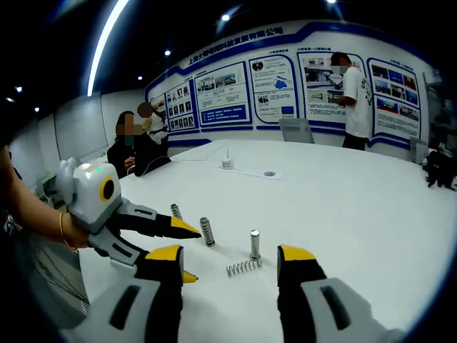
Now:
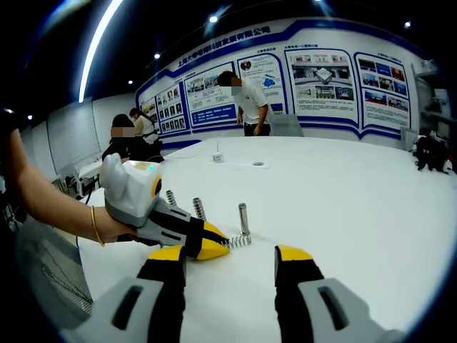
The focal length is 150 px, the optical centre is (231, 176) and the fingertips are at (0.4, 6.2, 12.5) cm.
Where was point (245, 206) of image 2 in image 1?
[257, 233]
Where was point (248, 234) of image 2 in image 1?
[259, 258]
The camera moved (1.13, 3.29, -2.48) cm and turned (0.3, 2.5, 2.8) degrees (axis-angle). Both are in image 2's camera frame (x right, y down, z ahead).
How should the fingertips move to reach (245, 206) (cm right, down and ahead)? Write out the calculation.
Match in image 1: (257, 233)
Lens distortion: too large to triangulate
Depth by eye ≈ 21.7 cm
Right of the camera = (x - centre x) × depth / focal length = (245 - 231) × 21.7 / 150 = 2.0 cm
Down from the camera = (y - centre y) × depth / focal length = (206 - 176) × 21.7 / 150 = 4.3 cm
Offset = (right, down, depth) - fingertips = (2.0, 4.3, 21.7) - (0.4, 6.2, 12.5) = (1.6, -1.9, 9.2) cm
Between the fingers? no
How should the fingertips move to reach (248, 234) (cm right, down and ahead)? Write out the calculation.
Match in image 1: (259, 258)
Lens distortion: too large to triangulate
Depth by eye ≈ 23.6 cm
Right of the camera ≈ 2.9 cm
Down from the camera ≈ 9.5 cm
Offset = (right, down, depth) - fingertips = (2.9, 9.5, 23.6) - (0.4, 6.2, 12.5) = (2.5, 3.3, 11.1) cm
Between the fingers? no
